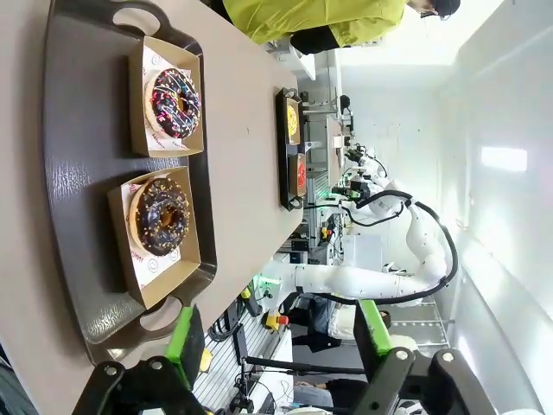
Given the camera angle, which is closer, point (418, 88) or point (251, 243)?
point (251, 243)

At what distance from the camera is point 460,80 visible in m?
3.429

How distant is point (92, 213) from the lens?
11.42 inches

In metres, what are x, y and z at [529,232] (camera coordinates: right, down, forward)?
(2.393, 0.188, 2.260)

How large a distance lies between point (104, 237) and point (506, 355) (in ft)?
12.080

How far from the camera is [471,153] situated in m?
3.438

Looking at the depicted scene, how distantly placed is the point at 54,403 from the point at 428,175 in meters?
5.038

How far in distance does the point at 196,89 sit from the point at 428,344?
513.2cm

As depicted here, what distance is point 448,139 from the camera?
407.1 cm

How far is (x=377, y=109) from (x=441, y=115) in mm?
1001

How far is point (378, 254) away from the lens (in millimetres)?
3277

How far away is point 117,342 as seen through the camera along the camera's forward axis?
30.2 centimetres

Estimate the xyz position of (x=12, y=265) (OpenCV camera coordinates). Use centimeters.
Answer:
(-22.4, 4.6, 19.5)

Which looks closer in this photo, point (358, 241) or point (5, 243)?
point (5, 243)

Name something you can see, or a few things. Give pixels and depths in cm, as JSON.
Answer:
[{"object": "chocolate donut", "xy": [161, 216], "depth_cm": 35.7}]

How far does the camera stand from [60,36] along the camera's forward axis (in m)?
0.220

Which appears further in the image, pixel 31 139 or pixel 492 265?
pixel 492 265

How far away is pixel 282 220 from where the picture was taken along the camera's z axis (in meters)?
0.968
